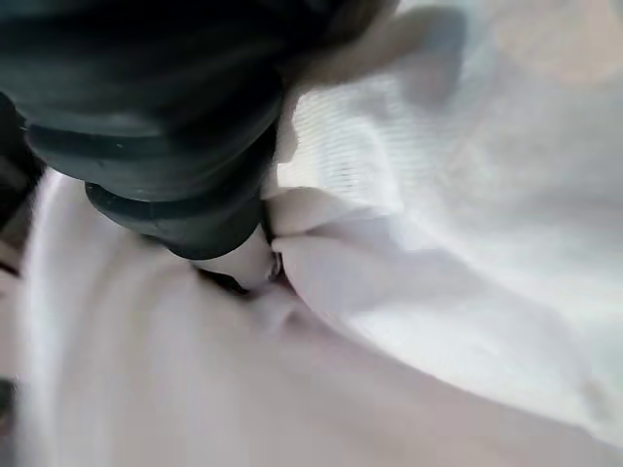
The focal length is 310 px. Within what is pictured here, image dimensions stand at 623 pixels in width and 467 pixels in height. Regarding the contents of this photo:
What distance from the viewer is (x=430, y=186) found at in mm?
60

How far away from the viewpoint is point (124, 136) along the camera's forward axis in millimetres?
48

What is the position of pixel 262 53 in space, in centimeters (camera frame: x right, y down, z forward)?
(-0.6, -3.1, 4.9)

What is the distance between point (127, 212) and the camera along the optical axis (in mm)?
62

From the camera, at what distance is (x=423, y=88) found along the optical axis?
5.2 cm

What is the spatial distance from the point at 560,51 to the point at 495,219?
0.027 meters

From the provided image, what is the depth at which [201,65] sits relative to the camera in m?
0.043

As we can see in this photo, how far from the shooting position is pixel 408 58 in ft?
0.167

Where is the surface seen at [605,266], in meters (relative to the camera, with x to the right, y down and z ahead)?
(0.055, 0.003, 0.054)

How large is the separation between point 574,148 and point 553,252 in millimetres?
18

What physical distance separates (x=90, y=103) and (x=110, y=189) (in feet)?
0.059

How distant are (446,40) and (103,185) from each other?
0.063m

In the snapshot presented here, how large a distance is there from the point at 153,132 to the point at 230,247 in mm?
36

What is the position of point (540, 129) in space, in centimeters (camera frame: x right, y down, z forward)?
(3.8, -1.9, 4.9)

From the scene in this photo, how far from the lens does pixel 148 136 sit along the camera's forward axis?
0.155ft

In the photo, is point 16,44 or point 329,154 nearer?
point 16,44

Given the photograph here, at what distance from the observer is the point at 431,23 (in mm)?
48

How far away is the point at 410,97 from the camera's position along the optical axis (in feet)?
0.174

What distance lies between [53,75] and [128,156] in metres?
0.014
